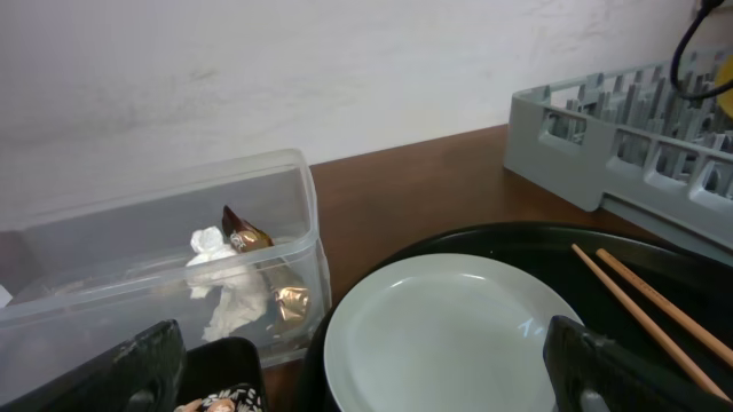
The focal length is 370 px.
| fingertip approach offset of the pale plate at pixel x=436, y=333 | 5.9 in |
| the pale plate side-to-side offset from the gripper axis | Right 2.2 in |
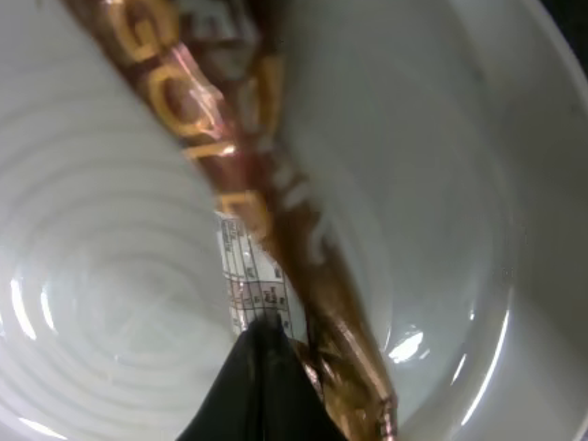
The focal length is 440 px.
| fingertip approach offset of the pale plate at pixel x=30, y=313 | 0.6 in |
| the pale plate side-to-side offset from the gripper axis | Left 2.3 in |
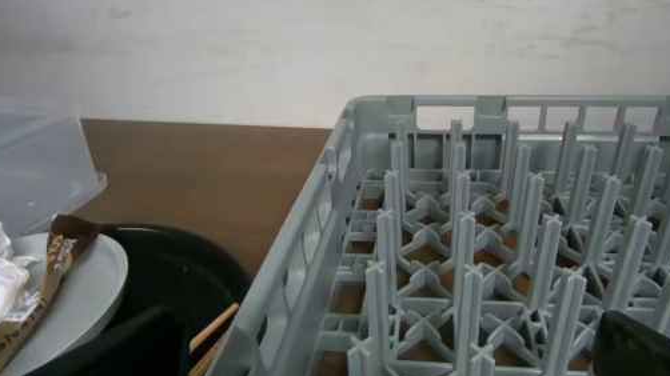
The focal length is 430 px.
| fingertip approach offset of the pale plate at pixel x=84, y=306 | 7.6 in |
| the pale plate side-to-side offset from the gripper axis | Left 9.4 in |
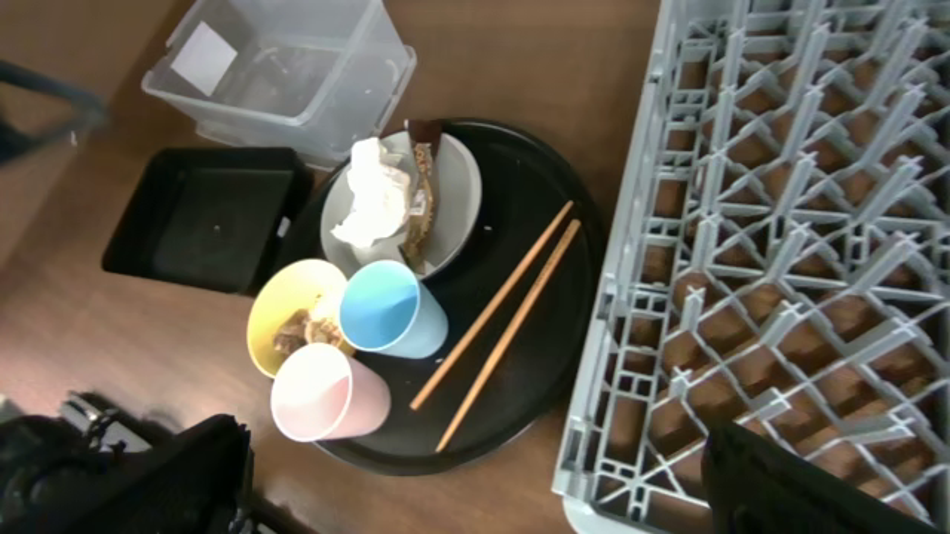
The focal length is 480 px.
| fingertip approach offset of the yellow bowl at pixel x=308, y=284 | 14.8 in |
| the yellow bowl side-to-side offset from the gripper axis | Left 6.8 in |
